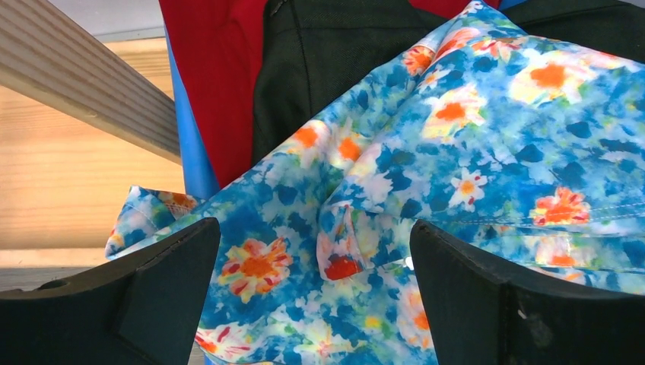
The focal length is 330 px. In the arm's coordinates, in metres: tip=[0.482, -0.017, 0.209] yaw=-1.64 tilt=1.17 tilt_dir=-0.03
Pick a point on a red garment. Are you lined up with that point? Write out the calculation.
Red garment: pixel (213, 68)
Where the gripper would land, going straight down: (319, 239)
Error right in the image ~ -0.081 m
Error up in the image ~ 0.132 m
Image right, in the arm's axes = (cos(yaw), sin(yaw)) = (cos(-1.64), sin(-1.64)) = (-0.069, -0.998)
Image up, in the arm's axes = (-sin(yaw), cos(yaw)) = (0.998, -0.069)
Move = error right * image right + error up * image up = -0.081 * (-0.069, -0.998) + 0.132 * (0.998, -0.069) = (0.137, 0.072) m
Target = tip + move = (0.482, -0.017) + (0.137, 0.072) = (0.619, 0.055) m
Length of the move = sqrt(0.137**2 + 0.072**2) = 0.155 m
Lined up (within 0.02 m)? 0.155 >= 0.02, so no
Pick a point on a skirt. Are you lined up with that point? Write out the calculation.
Skirt: pixel (456, 152)
Where the gripper would land, going straight down: (319, 239)
Error right in the image ~ 0.075 m
Error up in the image ~ 0.042 m
Image right, in the arm's axes = (cos(yaw), sin(yaw)) = (cos(-1.64), sin(-1.64)) = (-0.069, -0.998)
Image up, in the arm's axes = (-sin(yaw), cos(yaw)) = (0.998, -0.069)
Move = error right * image right + error up * image up = 0.075 * (-0.069, -0.998) + 0.042 * (0.998, -0.069) = (0.037, -0.078) m
Target = tip + move = (0.482, -0.017) + (0.037, -0.078) = (0.519, -0.095) m
Length of the move = sqrt(0.037**2 + (-0.078)**2) = 0.086 m
Lined up (within 0.02 m)? 0.086 >= 0.02, so no
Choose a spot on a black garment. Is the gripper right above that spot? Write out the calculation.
Black garment: pixel (327, 46)
Where the gripper would land, going straight down: (319, 239)
Error right in the image ~ 0.007 m
Error up in the image ~ 0.118 m
Image right, in the arm's axes = (cos(yaw), sin(yaw)) = (cos(-1.64), sin(-1.64)) = (-0.069, -0.998)
Image up, in the arm's axes = (-sin(yaw), cos(yaw)) = (0.998, -0.069)
Move = error right * image right + error up * image up = 0.007 * (-0.069, -0.998) + 0.118 * (0.998, -0.069) = (0.117, -0.015) m
Target = tip + move = (0.482, -0.017) + (0.117, -0.015) = (0.599, -0.032) m
Length of the move = sqrt(0.117**2 + (-0.015)**2) = 0.118 m
Lined up (within 0.02 m)? 0.118 >= 0.02, so no
